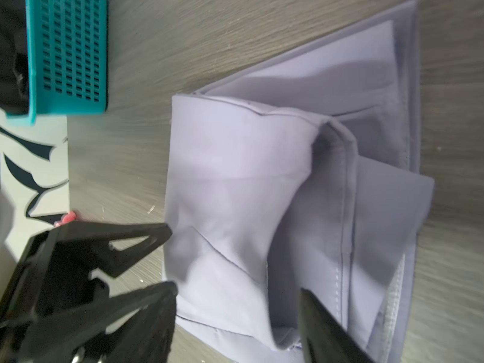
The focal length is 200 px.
The depth of the teal basket at (66, 24) is 30.0 cm.
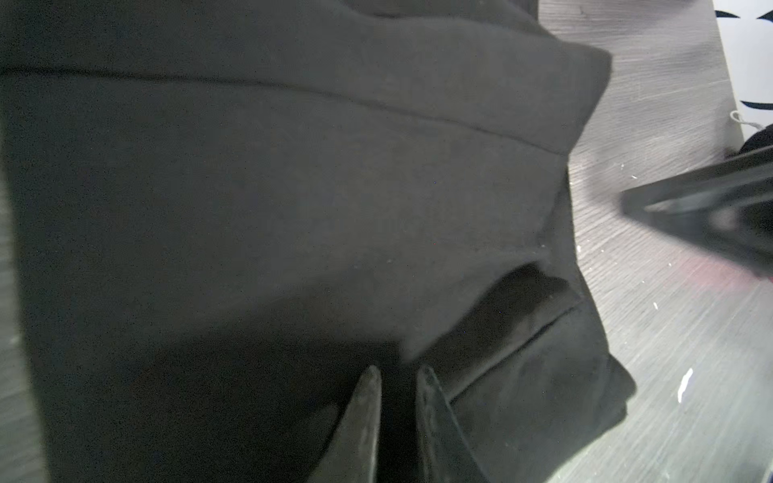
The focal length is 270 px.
The depth of the fabric at (288, 185) is 9.0 cm.
